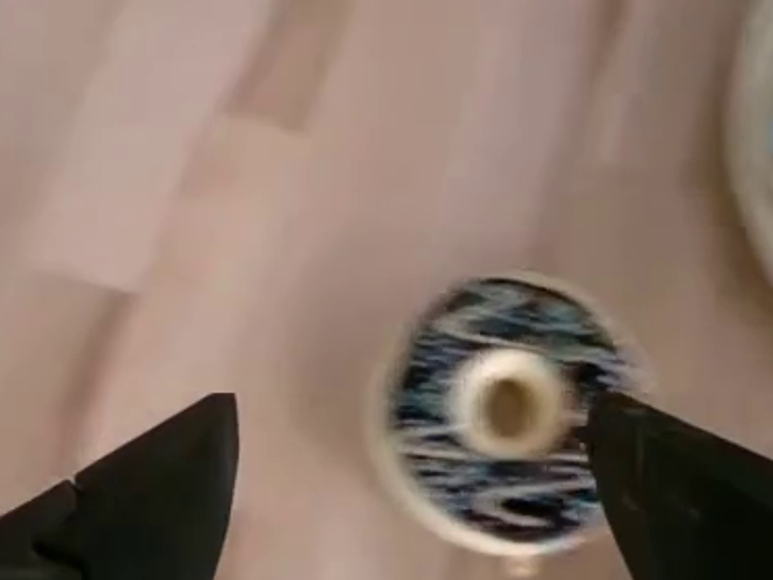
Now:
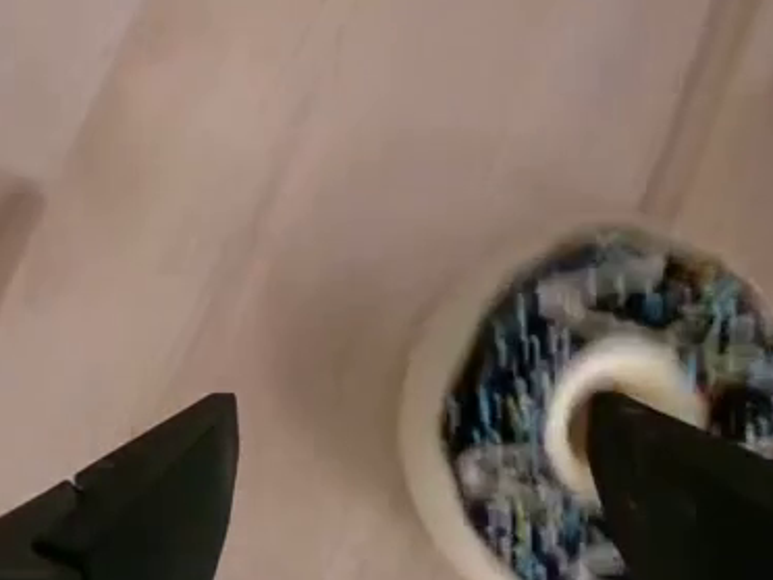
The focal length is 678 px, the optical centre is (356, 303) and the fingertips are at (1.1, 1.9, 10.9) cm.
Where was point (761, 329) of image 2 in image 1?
[599, 336]
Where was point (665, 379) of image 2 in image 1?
[538, 374]
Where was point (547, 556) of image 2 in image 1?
[460, 494]
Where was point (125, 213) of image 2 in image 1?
[183, 302]
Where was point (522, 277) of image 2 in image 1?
[432, 315]
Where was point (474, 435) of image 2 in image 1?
[408, 419]
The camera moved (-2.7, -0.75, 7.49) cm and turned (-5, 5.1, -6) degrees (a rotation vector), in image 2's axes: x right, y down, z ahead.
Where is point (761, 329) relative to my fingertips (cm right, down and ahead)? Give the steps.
In image 1: (599, 336)
Lens distortion: small
Corrected for the turn = (599, 336) rotated by (5, -5.1, 6) degrees = (531, 298)
Disparity in x = 531 − 761 = -230 px
Pixels from centre = 531 − 356 = 175 px
Depth = (focal length × move right − pixels from centre × move ahead) / disparity = (678 × (-2.7) − 175 × 7.49) / (-230) = (-1830.6 − 1310.75) / (-230) = -3141.35 / (-230) = 13.7 cm
Right of the camera = (x − centre x) × depth / focal length = (761 − 356) × 13.7 / 678 = 8.2 cm
Down from the camera = (y − centre y) × depth / focal length = (329 − 303) × 13.7 / 678 = 0.5 cm
From the fingertips = (right, down, depth) − fingertips = (8.2, 0.5, 13.7) − (1.1, 1.9, 10.9) = (7.1, -1.4, 2.8) cm
Is that point where the fingertips would close? no
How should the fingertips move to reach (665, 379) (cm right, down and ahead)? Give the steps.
In image 1: (538, 374)
Lens distortion: small
Corrected for the turn = (538, 374) rotated by (5, -5.1, 6) degrees = (469, 329)
Disparity in x = 469 − 665 = -196 px
Pixels from centre = 469 − 356 = 113 px
Depth = (focal length × move right − pixels from centre × move ahead) / disparity = (678 × (-2.7) − 113 × 7.49) / (-196) = (-1830.6 − 846.37) / (-196) = -2676.97 / (-196) = 13.7 cm
Right of the camera = (x − centre x) × depth / focal length = (665 − 356) × 13.7 / 678 = 6.2 cm
Down from the camera = (y − centre y) × depth / focal length = (379 − 303) × 13.7 / 678 = 1.5 cm
From the fingertips = (right, down, depth) − fingertips = (6.2, 1.5, 13.7) − (1.1, 1.9, 10.9) = (5.1, -0.4, 2.8) cm
Is that point where the fingertips would close? no
